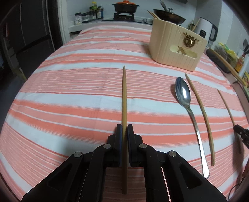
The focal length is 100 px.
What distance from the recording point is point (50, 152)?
9.4cm

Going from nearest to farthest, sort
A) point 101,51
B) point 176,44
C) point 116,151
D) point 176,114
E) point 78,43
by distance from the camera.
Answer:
point 116,151 < point 176,114 < point 176,44 < point 101,51 < point 78,43

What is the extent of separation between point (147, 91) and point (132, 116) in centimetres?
5.8

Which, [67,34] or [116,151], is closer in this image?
[116,151]

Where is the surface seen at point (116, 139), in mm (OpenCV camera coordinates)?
(-7, 35, 87)

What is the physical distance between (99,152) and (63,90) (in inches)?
6.05

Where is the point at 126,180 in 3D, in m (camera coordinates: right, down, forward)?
(0.003, 0.091, 0.085)

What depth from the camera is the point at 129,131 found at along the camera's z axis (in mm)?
103

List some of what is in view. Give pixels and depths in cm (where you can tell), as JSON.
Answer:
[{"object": "metal spoon", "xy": [186, 99], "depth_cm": 15.4}, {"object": "wooden chopstick", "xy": [124, 94], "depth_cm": 16.2}, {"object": "cream utensil holder", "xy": [176, 46], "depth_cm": 19.1}, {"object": "pot", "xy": [124, 6]}]

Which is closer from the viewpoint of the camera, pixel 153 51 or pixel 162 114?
pixel 162 114

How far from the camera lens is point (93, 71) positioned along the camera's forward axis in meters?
0.200

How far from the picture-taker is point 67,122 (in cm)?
12.5

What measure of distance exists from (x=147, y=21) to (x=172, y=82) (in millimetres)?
744

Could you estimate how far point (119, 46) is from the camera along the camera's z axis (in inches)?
11.59

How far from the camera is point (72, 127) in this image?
12.2cm

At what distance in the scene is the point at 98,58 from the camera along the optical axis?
235mm

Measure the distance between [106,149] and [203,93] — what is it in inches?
10.25

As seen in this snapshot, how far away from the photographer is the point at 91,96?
6.20 inches
